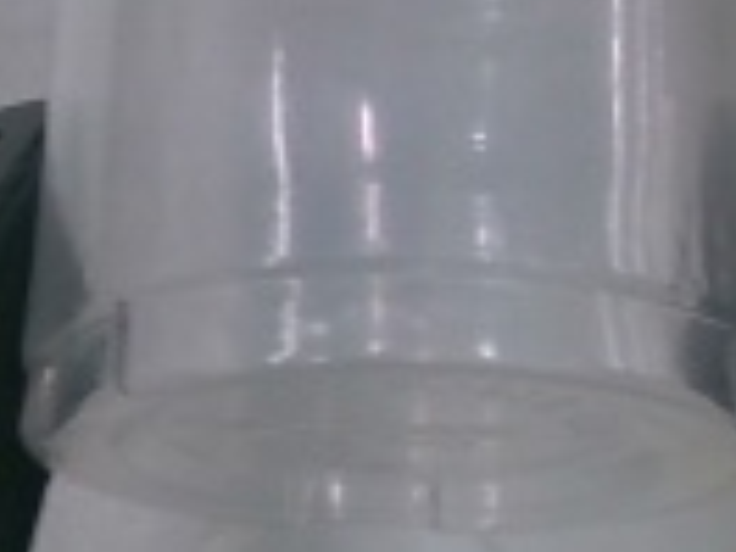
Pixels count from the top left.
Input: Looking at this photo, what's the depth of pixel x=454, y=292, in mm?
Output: 76 millimetres
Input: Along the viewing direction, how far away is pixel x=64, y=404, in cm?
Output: 8.3 centimetres
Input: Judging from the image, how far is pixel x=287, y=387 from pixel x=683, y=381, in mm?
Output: 25 millimetres
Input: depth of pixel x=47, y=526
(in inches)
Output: 7.5 inches
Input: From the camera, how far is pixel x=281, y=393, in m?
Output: 0.079 metres
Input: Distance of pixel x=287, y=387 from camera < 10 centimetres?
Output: Yes
